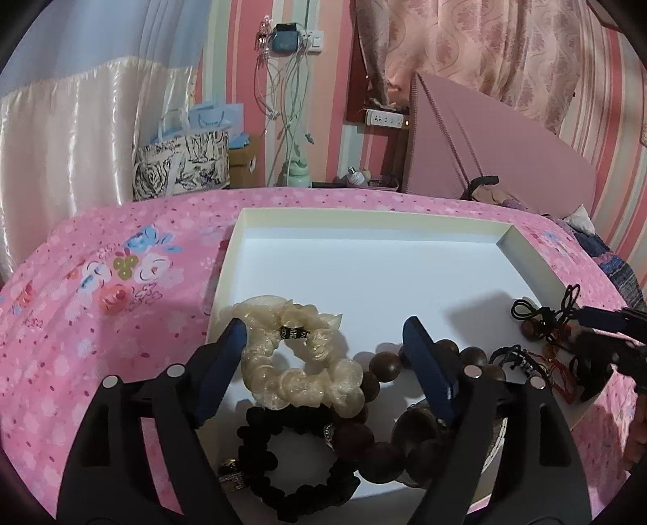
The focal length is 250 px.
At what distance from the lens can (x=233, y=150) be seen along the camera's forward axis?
0.614 m

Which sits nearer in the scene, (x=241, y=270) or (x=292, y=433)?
(x=292, y=433)

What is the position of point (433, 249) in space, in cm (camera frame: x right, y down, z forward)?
(11.8, -0.9, 24.7)

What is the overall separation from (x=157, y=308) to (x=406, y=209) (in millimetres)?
288

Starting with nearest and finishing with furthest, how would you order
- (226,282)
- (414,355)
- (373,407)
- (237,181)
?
(414,355) < (373,407) < (226,282) < (237,181)

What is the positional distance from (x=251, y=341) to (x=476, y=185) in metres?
1.070

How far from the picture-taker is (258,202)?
0.285 meters

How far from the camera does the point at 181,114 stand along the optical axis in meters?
0.496

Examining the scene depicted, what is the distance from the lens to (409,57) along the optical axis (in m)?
0.668

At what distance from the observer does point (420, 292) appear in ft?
0.656

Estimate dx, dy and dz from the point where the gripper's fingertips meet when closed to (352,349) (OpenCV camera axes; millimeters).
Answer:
(19, 25, 25)

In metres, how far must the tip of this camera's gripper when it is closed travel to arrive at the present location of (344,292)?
0.066

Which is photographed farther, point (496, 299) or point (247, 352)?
point (496, 299)

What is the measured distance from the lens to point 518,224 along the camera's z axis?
320 millimetres

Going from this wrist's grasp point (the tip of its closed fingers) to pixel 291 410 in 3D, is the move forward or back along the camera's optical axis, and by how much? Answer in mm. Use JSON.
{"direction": "back", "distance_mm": 26}

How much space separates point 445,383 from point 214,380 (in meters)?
0.078

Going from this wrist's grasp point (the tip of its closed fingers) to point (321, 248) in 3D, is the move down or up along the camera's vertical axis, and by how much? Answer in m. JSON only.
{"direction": "up", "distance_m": 0.043}

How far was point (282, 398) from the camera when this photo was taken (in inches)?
3.76

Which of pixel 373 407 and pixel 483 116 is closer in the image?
pixel 373 407

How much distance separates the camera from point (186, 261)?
19.7 centimetres

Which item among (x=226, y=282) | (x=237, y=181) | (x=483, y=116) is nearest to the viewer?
(x=226, y=282)

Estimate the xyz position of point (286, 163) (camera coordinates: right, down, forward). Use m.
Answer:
(-0.140, -0.359, 0.901)

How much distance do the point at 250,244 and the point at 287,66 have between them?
0.794 metres

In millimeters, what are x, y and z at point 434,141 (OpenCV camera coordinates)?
(414, -432, 786)

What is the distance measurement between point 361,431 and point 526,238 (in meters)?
0.296

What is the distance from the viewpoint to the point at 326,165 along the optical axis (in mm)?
936

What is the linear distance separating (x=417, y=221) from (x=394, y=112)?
2.574ft
